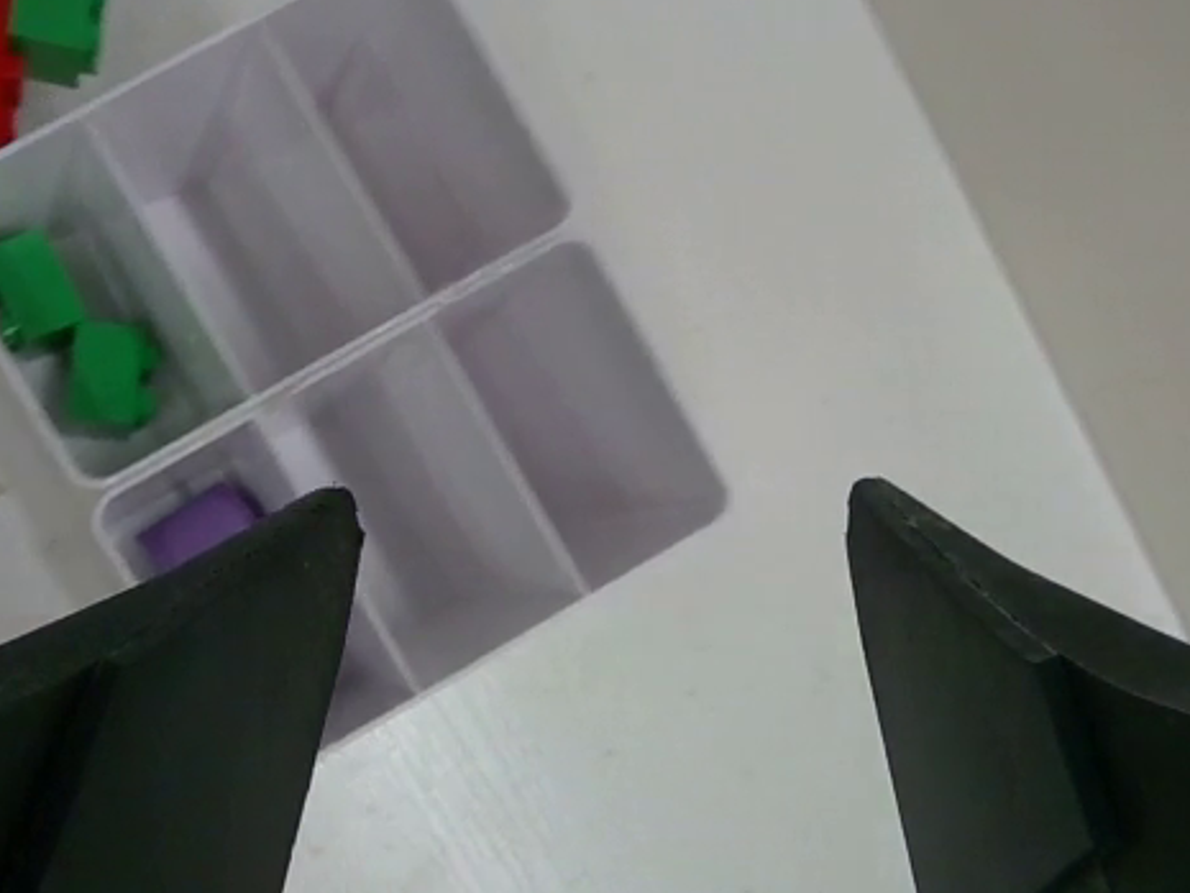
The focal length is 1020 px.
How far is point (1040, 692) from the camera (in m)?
0.08
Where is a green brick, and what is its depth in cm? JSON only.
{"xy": [55, 24], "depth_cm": 29.2}
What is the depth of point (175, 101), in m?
0.30
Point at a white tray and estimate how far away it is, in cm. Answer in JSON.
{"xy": [321, 203], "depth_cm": 30.7}
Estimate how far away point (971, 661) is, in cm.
9.5
